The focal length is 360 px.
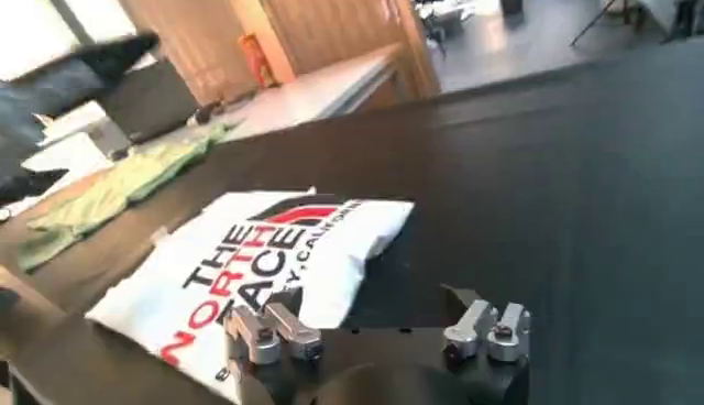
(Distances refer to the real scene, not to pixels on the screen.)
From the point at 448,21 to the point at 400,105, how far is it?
5232 millimetres

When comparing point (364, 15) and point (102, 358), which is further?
point (364, 15)

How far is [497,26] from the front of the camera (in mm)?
4299

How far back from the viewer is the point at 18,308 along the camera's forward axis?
0.542 meters

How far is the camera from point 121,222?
2.348 feet

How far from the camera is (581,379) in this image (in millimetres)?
177

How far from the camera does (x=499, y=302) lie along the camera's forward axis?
0.758ft

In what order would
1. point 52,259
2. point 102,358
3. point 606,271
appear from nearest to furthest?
point 606,271, point 102,358, point 52,259

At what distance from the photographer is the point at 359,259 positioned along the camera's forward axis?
291mm

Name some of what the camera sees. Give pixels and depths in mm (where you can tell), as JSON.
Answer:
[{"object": "T-shirt", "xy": [276, 265], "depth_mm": 326}, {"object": "green garment", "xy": [122, 192]}]

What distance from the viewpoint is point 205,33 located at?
1.851m

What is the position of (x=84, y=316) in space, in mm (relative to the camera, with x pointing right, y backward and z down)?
(-332, -435, 134)

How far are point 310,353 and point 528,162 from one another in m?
0.299

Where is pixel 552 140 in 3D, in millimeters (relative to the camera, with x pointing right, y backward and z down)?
(199, -356, -67)

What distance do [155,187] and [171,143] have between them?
0.431 m

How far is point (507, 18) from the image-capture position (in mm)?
4455

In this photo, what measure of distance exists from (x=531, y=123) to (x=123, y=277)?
21.88 inches

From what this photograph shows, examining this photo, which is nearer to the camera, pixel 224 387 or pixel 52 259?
pixel 224 387
